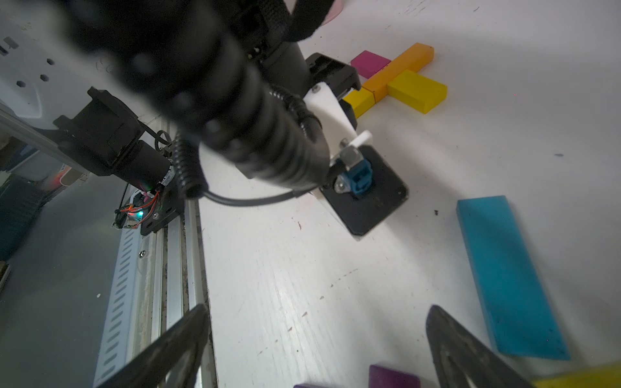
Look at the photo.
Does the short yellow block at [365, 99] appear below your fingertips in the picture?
no
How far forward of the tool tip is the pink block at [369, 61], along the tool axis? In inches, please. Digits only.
11
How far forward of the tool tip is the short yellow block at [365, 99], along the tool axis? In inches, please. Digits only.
9
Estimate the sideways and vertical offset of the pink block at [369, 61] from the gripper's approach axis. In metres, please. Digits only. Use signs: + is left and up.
[-0.08, 0.11]
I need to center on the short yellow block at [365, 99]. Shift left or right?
right
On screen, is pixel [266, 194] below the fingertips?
no
